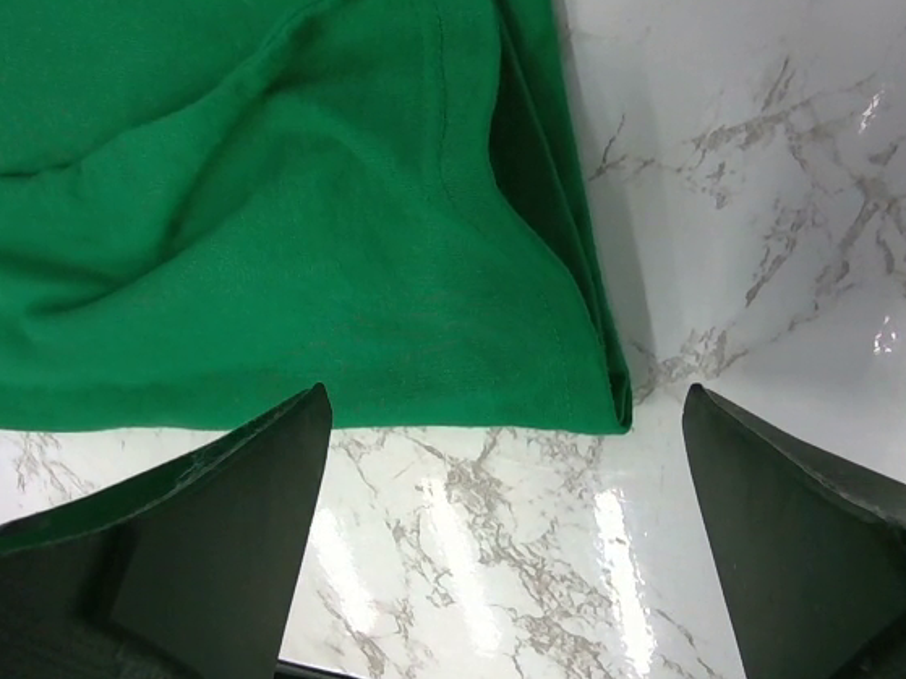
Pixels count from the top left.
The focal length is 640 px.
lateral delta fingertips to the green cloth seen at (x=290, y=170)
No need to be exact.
Left: 6 cm.
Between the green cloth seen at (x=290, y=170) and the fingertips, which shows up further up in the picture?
The green cloth seen at (x=290, y=170).
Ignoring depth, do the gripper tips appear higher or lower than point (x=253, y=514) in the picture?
Higher.
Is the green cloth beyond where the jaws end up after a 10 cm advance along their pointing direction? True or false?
False.
